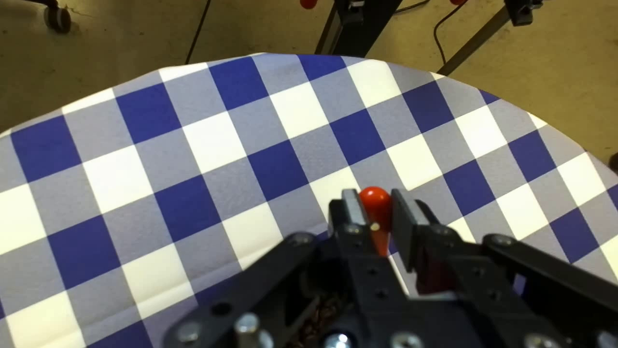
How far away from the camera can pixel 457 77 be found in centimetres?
126.8

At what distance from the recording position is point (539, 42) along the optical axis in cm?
136.4

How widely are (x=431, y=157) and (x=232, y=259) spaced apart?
0.668 ft

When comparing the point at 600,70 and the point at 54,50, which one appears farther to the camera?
the point at 600,70

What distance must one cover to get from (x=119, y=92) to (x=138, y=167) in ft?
0.218

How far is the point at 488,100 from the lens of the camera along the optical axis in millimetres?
361

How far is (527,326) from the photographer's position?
0.076 metres

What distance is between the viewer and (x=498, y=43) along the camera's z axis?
1328 millimetres

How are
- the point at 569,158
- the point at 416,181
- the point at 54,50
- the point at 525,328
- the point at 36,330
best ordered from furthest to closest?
1. the point at 54,50
2. the point at 569,158
3. the point at 416,181
4. the point at 36,330
5. the point at 525,328

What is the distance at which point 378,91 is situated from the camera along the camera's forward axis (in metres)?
0.339

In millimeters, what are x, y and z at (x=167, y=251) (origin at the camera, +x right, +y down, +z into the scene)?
(-111, 61, 278)

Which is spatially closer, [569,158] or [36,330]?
[36,330]

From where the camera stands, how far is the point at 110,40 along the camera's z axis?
1.056 m

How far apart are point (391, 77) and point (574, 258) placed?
246mm

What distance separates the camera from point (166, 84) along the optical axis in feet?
0.997

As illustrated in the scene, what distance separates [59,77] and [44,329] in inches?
39.15

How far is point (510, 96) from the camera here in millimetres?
1298

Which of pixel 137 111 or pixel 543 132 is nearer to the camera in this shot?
pixel 137 111

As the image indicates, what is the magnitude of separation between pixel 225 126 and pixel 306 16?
3.308 ft

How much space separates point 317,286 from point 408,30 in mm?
1309

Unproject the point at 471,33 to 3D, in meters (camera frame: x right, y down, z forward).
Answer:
(0.599, -0.515, 1.303)

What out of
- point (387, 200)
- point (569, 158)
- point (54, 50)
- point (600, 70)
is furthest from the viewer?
point (600, 70)

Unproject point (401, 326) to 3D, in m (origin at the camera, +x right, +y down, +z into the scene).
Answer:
(0.020, 0.033, 0.076)
